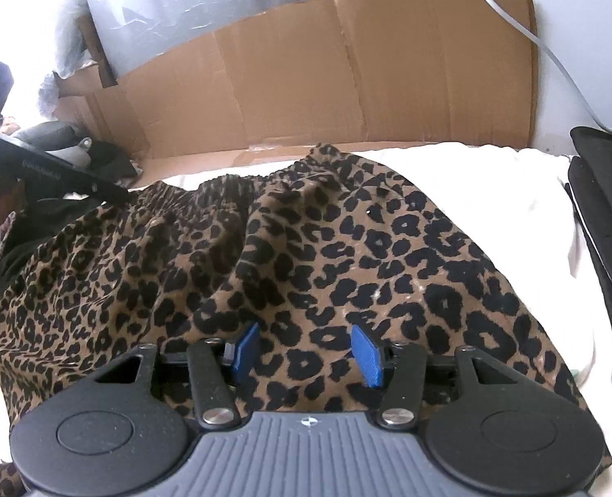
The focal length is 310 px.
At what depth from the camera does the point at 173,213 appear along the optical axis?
1.047 feet

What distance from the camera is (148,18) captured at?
0.40 meters

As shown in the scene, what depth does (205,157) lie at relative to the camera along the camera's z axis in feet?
1.78

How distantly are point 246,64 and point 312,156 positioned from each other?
0.716ft

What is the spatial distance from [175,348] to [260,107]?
39.4cm

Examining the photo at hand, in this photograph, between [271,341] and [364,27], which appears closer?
[271,341]

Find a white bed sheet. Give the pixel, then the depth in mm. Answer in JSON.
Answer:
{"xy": [478, 171], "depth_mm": 261}

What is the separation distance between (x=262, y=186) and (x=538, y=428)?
311 mm

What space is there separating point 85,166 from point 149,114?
0.19 meters

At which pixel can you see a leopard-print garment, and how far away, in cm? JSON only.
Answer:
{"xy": [273, 248], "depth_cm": 23.1}

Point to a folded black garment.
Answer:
[609, 244]

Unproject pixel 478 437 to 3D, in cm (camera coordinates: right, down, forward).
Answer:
(3.4, 3.8, 4.5)

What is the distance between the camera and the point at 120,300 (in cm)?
24.5

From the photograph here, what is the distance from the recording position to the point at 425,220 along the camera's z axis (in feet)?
0.71

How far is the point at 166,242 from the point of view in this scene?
293mm

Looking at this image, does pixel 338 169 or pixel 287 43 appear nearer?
pixel 338 169

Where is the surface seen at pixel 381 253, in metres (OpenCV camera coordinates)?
(0.057, 0.003, 0.225)

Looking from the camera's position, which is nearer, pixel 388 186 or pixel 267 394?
pixel 267 394

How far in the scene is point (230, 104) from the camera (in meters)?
0.47

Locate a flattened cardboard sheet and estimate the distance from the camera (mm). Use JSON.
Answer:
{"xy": [335, 80], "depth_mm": 368}

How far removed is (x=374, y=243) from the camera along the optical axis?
232 mm
